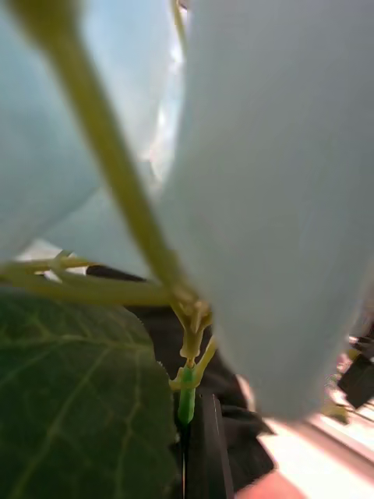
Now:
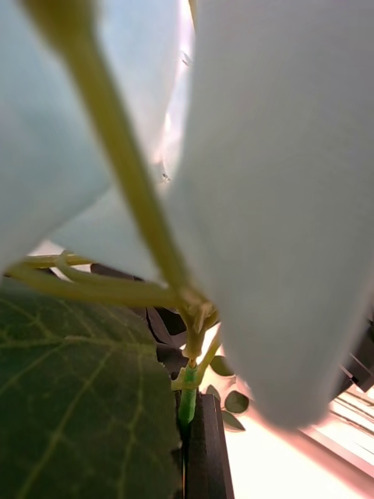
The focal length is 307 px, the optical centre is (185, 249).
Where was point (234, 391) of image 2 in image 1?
hidden
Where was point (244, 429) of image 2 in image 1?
[273, 434]
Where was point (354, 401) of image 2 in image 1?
out of view
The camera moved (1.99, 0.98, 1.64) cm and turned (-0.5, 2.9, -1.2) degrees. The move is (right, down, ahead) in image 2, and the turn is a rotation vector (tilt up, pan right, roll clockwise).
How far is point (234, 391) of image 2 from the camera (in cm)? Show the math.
Match in image 1: hidden, so can't triangulate
Depth ≈ 65.1 cm
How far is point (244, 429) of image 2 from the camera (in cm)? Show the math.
Match in image 1: (273, 434)
Lens distortion: small
Without the rotation = (273, 434) rotated by (0.5, -2.9, 1.2) degrees = (252, 430)
Parallax in x = 252 − 244 = 8 px, too small to triangulate
Depth ≈ 57.0 cm
